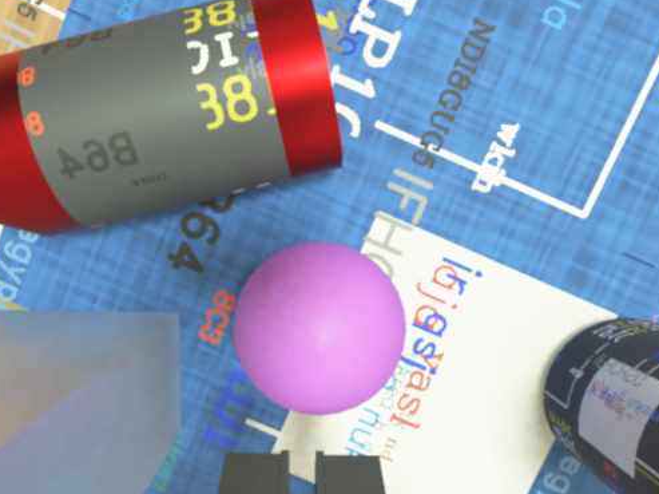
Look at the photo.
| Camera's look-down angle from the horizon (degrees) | 86 |
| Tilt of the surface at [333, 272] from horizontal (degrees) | 48 |
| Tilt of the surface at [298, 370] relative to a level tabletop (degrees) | 22 |
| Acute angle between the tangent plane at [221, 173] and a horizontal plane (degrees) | 54 |
